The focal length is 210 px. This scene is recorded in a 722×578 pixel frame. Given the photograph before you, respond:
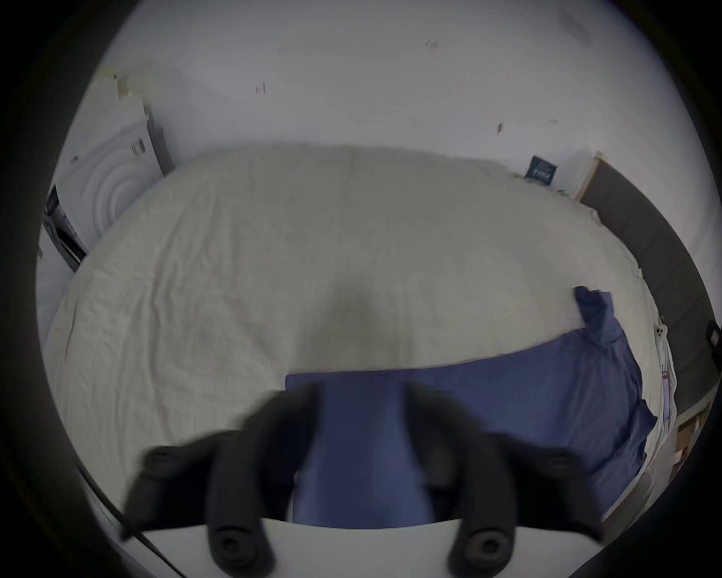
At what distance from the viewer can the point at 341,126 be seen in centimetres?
67.6

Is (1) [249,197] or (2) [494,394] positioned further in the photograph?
(1) [249,197]

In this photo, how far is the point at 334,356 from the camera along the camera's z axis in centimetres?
20.6

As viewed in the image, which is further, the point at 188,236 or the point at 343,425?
the point at 188,236

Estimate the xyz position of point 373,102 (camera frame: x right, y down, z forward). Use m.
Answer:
(0.043, -0.700, 0.597)

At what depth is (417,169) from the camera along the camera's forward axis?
1.702 feet

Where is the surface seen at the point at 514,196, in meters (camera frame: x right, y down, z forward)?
(0.449, -0.274, 0.485)

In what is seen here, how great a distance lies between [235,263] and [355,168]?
39.4 cm

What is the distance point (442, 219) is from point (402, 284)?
0.18m

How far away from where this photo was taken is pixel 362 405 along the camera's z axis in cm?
15.8

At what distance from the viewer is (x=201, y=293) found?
23.8 centimetres

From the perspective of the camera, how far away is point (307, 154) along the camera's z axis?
0.57 m

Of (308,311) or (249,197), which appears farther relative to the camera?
(249,197)

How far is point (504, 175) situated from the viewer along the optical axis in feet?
2.01

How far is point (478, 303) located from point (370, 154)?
1.865ft

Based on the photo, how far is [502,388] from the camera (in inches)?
6.42

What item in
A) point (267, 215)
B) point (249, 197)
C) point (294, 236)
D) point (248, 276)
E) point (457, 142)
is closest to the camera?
point (248, 276)

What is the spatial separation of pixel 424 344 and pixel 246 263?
25.6cm

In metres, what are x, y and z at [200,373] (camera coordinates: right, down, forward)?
(-0.178, 0.092, 0.179)

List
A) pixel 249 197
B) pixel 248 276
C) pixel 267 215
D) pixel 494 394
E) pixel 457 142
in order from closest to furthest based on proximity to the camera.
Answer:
1. pixel 494 394
2. pixel 248 276
3. pixel 267 215
4. pixel 249 197
5. pixel 457 142

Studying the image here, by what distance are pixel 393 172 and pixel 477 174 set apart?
317 millimetres

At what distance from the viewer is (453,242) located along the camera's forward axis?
321mm

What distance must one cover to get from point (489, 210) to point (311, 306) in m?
0.44
